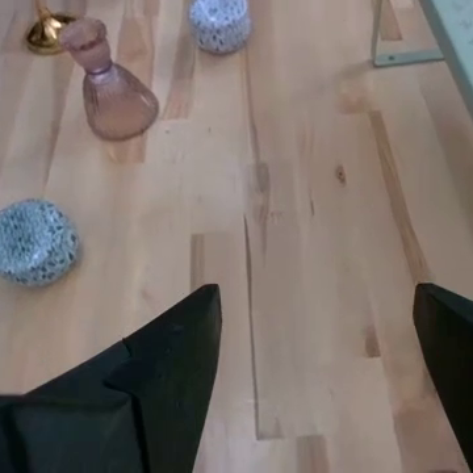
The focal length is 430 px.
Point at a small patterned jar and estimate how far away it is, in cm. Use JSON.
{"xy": [28, 238], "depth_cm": 30.4}
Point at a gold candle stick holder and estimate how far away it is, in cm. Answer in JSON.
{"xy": [42, 34], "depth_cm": 47.4}
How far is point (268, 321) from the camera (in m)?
0.306
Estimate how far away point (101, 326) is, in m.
0.310
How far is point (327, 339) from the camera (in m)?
0.297
